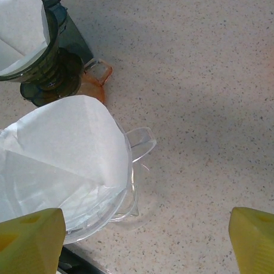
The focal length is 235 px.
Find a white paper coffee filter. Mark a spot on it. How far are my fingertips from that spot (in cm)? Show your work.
Where the fingertips would meet: at (146, 219), depth ≈ 9.3 cm
White paper coffee filter: at (53, 155), depth ≈ 19.0 cm
Forward = object depth - fingertip depth = 19.0 - 9.3 = 9.7 cm
Right of the fingertips ≈ -7.4 cm
Down from the fingertips ≈ -1.6 cm
Total distance = √(forward² + right² + down²) = √(9.7² + (-7.4)² + (-1.6)²) = 12.3 cm
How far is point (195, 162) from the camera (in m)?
0.340
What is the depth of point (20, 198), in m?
0.175
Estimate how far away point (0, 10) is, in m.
0.273
